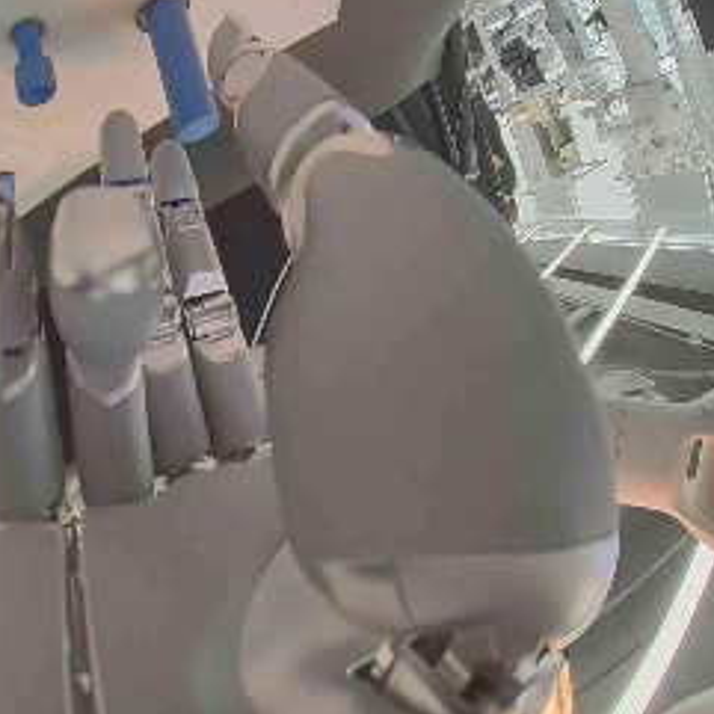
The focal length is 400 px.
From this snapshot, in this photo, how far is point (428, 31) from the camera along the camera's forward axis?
0.316m

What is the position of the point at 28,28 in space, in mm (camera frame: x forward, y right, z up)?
(70, -94, 71)

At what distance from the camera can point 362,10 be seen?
209 millimetres

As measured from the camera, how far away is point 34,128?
0.402 feet

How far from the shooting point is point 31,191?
17.0 cm

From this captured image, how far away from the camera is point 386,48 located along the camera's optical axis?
0.308 metres

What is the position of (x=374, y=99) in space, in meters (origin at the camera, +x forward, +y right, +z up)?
(0.470, 0.030, 0.262)

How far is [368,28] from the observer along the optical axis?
0.242 metres

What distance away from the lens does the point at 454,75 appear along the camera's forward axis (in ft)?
1.862

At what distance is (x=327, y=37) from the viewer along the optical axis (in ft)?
0.725

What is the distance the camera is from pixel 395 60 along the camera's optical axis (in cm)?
35.9

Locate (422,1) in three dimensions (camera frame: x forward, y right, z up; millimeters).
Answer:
(245, 57, 205)
